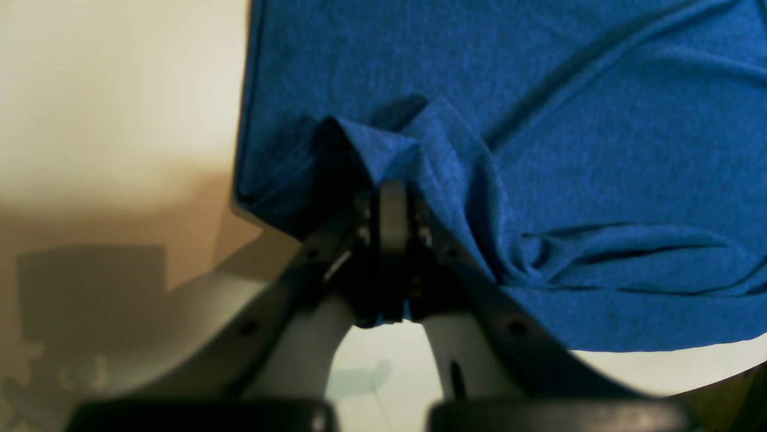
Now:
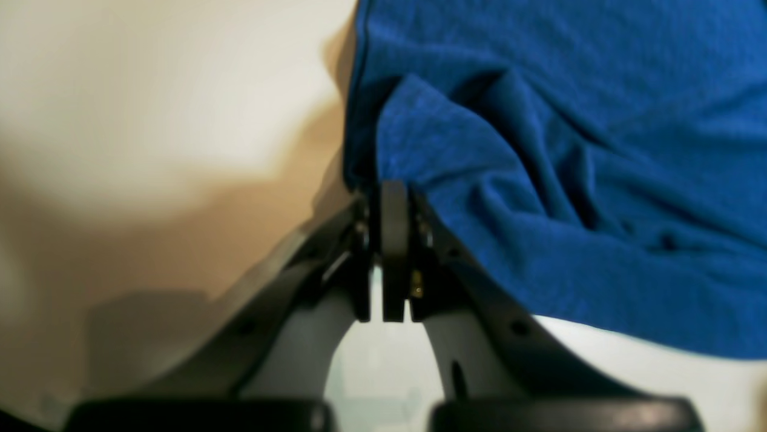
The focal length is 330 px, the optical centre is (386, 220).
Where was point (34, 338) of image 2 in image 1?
out of view
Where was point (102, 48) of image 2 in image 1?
out of view
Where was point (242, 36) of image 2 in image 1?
out of view
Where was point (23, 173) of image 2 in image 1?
out of view
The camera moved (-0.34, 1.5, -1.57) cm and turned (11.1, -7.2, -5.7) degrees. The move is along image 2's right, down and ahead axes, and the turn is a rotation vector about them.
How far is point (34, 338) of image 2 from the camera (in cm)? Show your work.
Match in image 1: out of view, so can't triangulate
Depth by eye ≈ 13.9 cm
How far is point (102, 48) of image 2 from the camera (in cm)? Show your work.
Match in image 1: out of view, so can't triangulate
Depth by eye ≈ 14.4 cm
